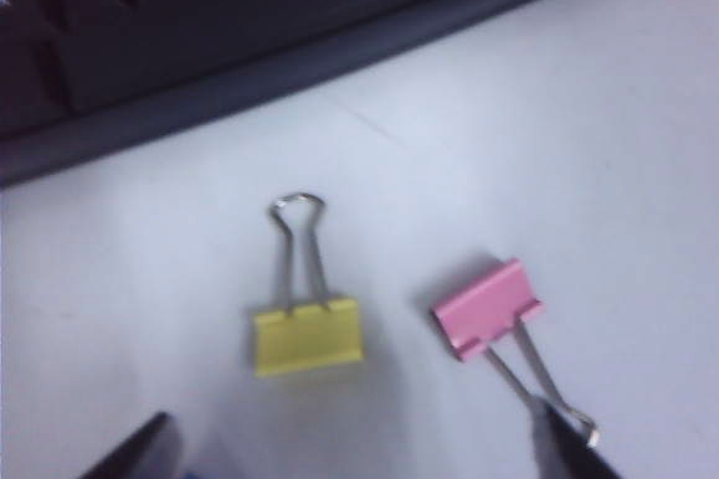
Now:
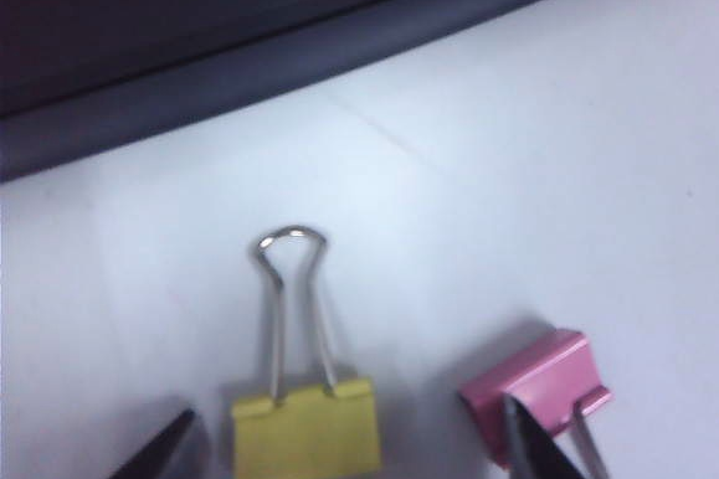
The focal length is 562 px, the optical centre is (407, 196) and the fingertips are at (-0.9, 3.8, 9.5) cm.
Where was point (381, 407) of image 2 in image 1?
[364, 317]
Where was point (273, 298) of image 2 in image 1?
[285, 244]
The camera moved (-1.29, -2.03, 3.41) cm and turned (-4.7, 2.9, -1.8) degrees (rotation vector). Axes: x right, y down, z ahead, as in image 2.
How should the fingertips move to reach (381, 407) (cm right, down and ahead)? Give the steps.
Same point in image 1: (364, 317)
Lens distortion: small
Corrected for the turn = (364, 317) rotated by (4.7, -2.9, 1.8) degrees = (333, 268)
Parallax in y = 268 − 407 = -139 px
Pixels from centre = 268 − 196 = 72 px
Depth = (focal length × move down − pixels from centre × move ahead) / parallax = (562 × (-2.03) − 72 × 3.41) / (-139) = (-1140.86 − 245.52) / (-139) = -1386.38 / (-139) = 10.0 cm
Right of the camera = (x − centre x) × depth / focal length = (381 − 407) × 10.0 / 562 = -0.5 cm
Down from the camera = (y − centre y) × depth / focal length = (407 − 196) × 10.0 / 562 = 3.8 cm
Offset = (right, down, depth) − fingertips = (-0.5, 3.8, 10.0) − (-0.9, 3.8, 9.5) = (0.4, 0.0, 0.5) cm
Between the fingers? yes
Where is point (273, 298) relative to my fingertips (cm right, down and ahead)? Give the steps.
Same point in image 1: (285, 244)
Lens distortion: small
Corrected for the turn = (285, 244) rotated by (4.7, -2.9, 1.8) degrees = (255, 194)
Parallax in y = 194 − 298 = -104 px
Pixels from centre = 194 − 196 = -2 px
Depth = (focal length × move down − pixels from centre × move ahead) / parallax = (562 × (-2.03) − (-2) × 3.41) / (-104) = (-1140.86 − (-6.82)) / (-104) = -1134.04 / (-104) = 10.9 cm
Right of the camera = (x − centre x) × depth / focal length = (273 − 407) × 10.9 / 562 = -2.6 cm
Down from the camera = (y − centre y) × depth / focal length = (298 − 196) × 10.9 / 562 = 2.0 cm
Offset = (right, down, depth) − fingertips = (-2.6, 2.0, 10.9) − (-0.9, 3.8, 9.5) = (-1.7, -1.8, 1.4) cm
Between the fingers? no
